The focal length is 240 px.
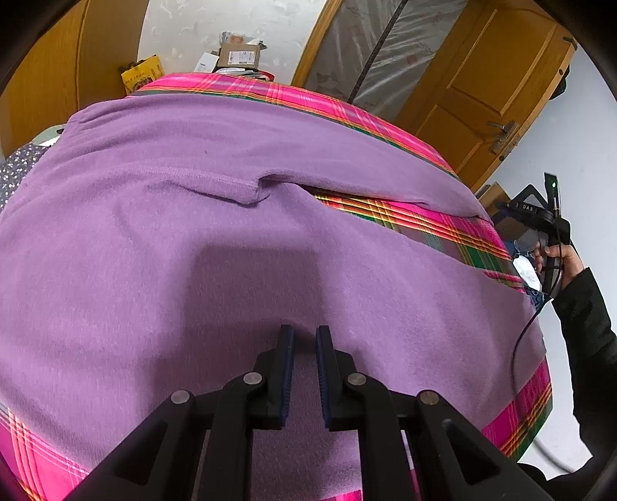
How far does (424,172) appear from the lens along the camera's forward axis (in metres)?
0.36

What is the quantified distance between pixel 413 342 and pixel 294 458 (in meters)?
0.11

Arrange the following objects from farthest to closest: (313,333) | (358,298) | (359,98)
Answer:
(359,98) > (358,298) > (313,333)

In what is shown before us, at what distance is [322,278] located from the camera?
0.518 feet

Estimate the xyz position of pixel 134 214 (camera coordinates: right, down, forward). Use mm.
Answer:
(-120, -39, 129)

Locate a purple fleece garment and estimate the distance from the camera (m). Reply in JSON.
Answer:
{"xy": [231, 239], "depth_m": 0.149}

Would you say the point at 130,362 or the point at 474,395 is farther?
the point at 474,395

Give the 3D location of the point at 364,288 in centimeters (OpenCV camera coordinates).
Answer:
(4.1, 1.3, 16.4)

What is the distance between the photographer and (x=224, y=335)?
0.383 feet

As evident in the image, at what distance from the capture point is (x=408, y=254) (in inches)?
7.89

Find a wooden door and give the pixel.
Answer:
[496,89]

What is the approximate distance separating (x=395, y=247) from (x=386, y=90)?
173.5cm

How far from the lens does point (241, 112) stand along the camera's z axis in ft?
0.83

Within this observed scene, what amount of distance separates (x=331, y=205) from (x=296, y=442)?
18.8 cm

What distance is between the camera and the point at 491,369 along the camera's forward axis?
0.546 ft

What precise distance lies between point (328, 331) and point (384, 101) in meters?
1.86

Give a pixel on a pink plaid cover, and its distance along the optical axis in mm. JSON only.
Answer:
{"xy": [444, 230], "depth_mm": 276}

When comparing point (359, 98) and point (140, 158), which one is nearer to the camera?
point (140, 158)

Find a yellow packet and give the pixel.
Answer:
[142, 77]

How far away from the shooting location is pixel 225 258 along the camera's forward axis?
0.460ft

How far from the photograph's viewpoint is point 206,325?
0.379ft
